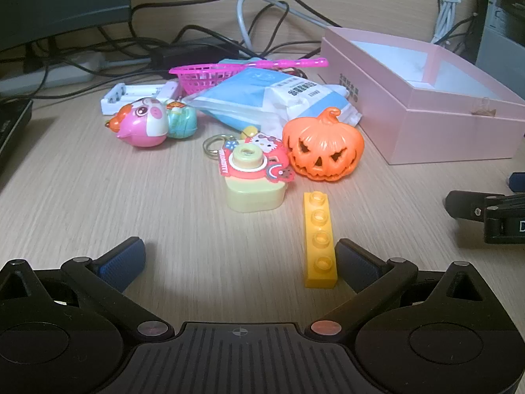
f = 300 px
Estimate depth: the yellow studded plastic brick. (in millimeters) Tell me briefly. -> About 144 millimetres from the camera.
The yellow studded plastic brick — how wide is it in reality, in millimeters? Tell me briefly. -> That'd be about 15 millimetres.
